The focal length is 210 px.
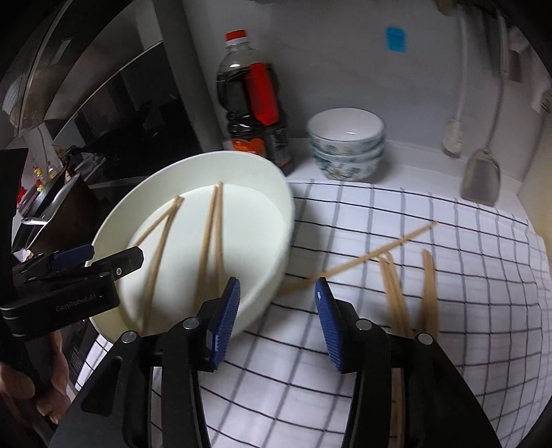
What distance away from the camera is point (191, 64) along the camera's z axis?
0.903ft

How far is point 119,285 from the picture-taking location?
0.779 feet

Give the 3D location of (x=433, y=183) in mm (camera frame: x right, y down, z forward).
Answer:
(287, -95, 304)

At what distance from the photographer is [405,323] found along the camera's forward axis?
178 millimetres

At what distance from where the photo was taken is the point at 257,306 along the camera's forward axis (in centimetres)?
16.8

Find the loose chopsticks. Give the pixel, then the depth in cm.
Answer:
(396, 289), 20.2 cm

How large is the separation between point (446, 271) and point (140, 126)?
60.5 centimetres

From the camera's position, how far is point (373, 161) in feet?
0.885

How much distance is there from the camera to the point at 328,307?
90 mm

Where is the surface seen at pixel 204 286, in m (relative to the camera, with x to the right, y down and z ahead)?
(-0.081, 0.058, 0.224)

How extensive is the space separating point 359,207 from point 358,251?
6.7 centimetres

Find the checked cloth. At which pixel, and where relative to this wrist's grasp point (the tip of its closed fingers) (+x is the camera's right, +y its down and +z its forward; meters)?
[379, 220], offset (0.136, -0.056, 0.132)

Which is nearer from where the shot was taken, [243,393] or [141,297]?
[243,393]

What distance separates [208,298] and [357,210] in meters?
0.219

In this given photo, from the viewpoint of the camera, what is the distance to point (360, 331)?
70mm

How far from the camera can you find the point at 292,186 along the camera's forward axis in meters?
0.323

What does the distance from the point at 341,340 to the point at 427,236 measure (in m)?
0.248

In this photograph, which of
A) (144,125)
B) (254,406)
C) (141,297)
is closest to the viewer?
(254,406)

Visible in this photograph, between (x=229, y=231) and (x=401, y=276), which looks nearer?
(x=401, y=276)
